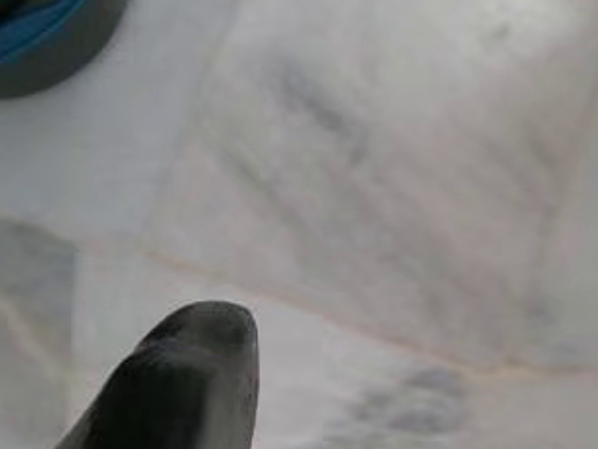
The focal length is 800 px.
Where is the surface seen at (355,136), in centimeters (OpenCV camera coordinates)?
(4.7, -7.7, 71.0)

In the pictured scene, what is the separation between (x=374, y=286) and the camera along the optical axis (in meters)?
0.691

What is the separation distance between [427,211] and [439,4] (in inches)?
7.49

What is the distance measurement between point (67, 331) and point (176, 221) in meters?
0.129

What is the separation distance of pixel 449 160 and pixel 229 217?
202mm

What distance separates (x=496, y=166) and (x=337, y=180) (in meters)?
0.145

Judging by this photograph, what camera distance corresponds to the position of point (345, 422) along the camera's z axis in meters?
0.671

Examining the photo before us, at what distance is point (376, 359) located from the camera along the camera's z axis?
68.1cm

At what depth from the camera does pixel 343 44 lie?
2.371 feet

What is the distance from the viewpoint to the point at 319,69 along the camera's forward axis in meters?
0.718

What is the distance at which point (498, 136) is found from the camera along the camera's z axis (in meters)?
0.720

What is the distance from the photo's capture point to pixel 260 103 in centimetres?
70.9

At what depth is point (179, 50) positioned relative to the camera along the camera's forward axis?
712 millimetres

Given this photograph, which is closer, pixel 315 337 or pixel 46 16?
pixel 46 16

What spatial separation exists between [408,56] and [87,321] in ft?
1.197

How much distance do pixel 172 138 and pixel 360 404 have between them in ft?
0.921

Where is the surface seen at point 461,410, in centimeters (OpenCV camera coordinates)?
(13.9, 16.1, 68.1)

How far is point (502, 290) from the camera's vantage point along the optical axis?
2.295 feet

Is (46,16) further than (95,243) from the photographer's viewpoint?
No

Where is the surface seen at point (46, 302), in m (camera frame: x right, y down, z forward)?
(-0.214, 0.066, 0.674)

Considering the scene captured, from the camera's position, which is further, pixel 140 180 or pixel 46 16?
pixel 140 180
